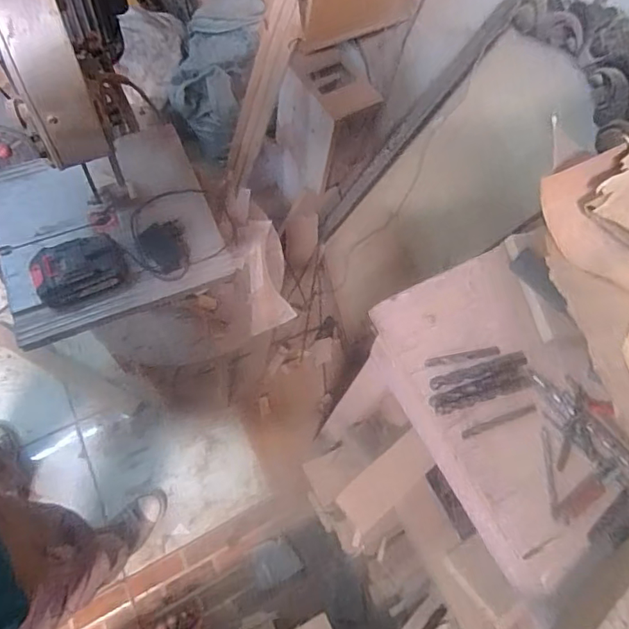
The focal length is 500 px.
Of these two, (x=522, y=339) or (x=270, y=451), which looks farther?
(x=270, y=451)

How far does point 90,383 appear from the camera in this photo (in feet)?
4.46

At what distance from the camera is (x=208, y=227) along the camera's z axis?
739mm

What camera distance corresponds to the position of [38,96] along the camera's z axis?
1.549 ft

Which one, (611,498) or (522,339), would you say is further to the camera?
(522,339)

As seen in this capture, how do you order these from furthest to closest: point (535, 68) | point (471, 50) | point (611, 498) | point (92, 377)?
1. point (92, 377)
2. point (471, 50)
3. point (535, 68)
4. point (611, 498)

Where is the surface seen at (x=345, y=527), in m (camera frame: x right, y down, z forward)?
(0.053, 0.387, 0.975)

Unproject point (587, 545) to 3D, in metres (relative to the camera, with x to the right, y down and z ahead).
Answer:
(0.257, 0.216, 0.518)

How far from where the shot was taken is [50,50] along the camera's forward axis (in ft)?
1.44

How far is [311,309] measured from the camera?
1.53 m

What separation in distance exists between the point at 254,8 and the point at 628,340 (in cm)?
139.4

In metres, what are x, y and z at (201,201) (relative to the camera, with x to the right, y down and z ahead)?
(-0.177, -0.178, 0.754)

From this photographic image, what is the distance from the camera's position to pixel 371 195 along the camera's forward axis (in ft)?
4.43

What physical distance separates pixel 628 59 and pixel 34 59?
32.42 inches

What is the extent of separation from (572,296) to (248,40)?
52.44 inches

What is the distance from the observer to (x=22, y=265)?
2.192ft

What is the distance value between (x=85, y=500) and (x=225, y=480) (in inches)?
13.38

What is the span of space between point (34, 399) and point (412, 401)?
1155mm

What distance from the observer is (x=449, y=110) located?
1.06 meters

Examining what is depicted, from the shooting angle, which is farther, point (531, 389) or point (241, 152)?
point (241, 152)

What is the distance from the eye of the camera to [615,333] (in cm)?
32.7

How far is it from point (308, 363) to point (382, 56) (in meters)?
0.93

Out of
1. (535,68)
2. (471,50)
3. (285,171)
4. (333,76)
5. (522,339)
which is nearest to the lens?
(522,339)
